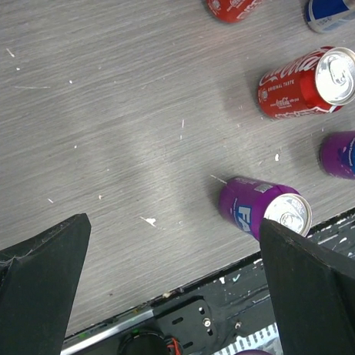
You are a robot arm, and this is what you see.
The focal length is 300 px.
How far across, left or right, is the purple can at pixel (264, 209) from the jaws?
right 86 mm
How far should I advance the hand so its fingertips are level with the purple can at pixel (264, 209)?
roughly 86 mm
